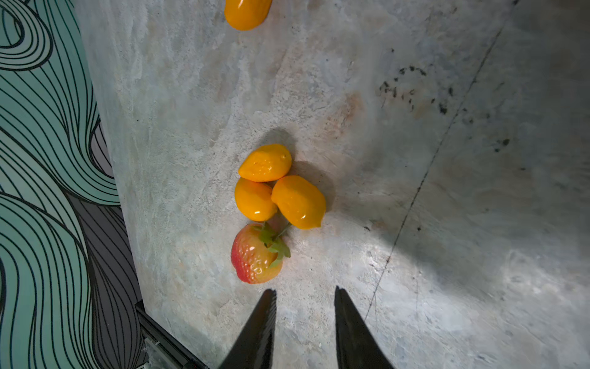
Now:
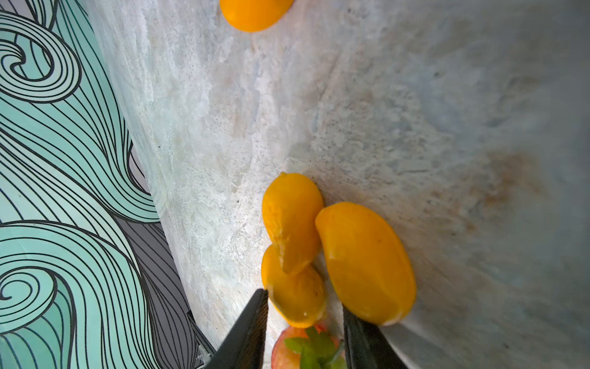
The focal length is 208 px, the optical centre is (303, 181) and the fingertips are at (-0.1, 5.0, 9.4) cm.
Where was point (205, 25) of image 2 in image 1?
[204, 23]
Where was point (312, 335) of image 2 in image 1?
[265, 225]
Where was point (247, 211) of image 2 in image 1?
[221, 159]
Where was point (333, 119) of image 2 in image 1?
[283, 84]
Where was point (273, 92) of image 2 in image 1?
[249, 69]
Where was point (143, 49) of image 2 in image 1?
[139, 35]
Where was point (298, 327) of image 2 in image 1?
[257, 220]
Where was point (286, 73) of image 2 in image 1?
[258, 57]
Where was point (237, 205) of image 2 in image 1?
[213, 157]
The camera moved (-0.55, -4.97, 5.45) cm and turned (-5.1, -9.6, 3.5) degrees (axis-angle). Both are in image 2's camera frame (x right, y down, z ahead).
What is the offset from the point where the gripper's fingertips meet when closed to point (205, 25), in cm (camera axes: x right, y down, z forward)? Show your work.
Same point in image 1: (204, 23)
Lens distortion: small
Corrected for the turn = (204, 23) rotated by (5.1, 9.6, -3.5) degrees = (229, 10)
Disparity in x = 229 − 205 = 24 px
Pixels from centre = 229 − 303 = -74 px
Depth = (focal length × move right − pixels from centre × move ahead) ÷ disparity = (208 × (-0.55) − (-74) × 5.45) ÷ 24 = (-114.4 − (-403.3)) ÷ 24 = 288.9 ÷ 24 = 12.0 cm
Right of the camera ≈ -5.7 cm
Down from the camera ≈ -8.5 cm
From the fingertips = (right, down, depth) − fingertips = (-5.7, -8.5, 12.0) − (-0.1, 5.0, 9.4) = (-5.6, -13.5, 2.6) cm
If I closed now, would that point be between the fingertips? no
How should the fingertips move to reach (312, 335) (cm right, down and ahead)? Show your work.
Same point in image 1: (265, 225)
Lens distortion: small
Corrected for the turn = (265, 225) rotated by (5.1, 9.6, -3.5) degrees = (303, 207)
Disparity in y = 207 − 335 = -128 px
Pixels from centre = 207 − 181 = 26 px
Depth = (focal length × move down − pixels from centre × move ahead) ÷ disparity = (208 × (-4.97) − 26 × 5.45) ÷ (-128) = (-1033.76 − 141.7) ÷ (-128) = -1175.46 ÷ (-128) = 9.2 cm
Right of the camera ≈ 0.4 cm
Down from the camera ≈ 6.3 cm
From the fingertips = (right, down, depth) − fingertips = (0.4, 6.3, 9.2) − (-0.1, 5.0, 9.4) = (0.5, 1.3, -0.2) cm
If I closed now, would that point be between the fingertips? maybe
